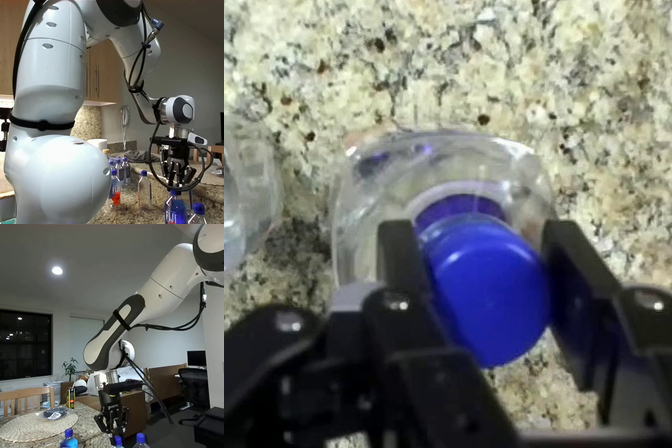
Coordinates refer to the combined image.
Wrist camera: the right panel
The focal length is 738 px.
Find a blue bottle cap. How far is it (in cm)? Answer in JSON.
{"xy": [493, 297], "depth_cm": 15.5}
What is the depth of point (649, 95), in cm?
34.5
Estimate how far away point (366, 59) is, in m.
0.344
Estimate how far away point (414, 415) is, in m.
0.091
